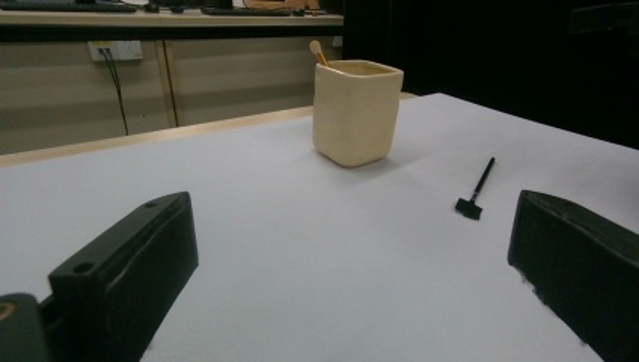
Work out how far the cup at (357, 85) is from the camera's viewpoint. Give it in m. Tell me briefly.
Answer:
About 0.341 metres.
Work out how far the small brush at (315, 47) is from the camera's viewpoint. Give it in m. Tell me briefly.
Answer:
About 0.374 metres.
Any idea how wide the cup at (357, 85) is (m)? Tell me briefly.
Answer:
Just about 0.098 metres.
